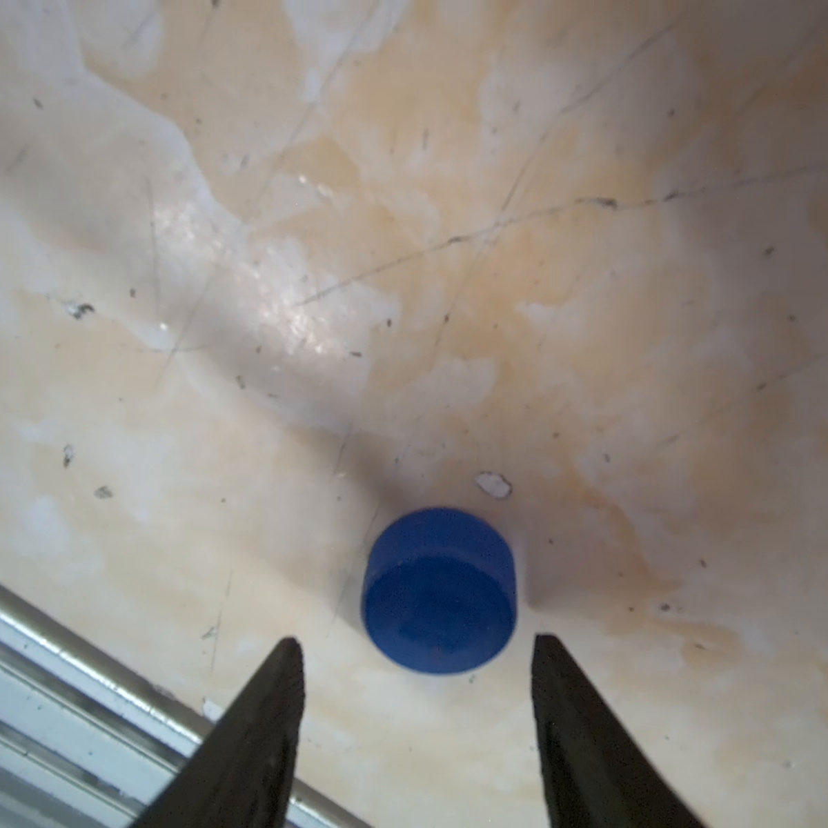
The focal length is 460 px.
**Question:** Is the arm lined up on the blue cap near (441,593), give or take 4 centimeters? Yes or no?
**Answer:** Yes.

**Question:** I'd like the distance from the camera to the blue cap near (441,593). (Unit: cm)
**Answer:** 8.9 centimeters.

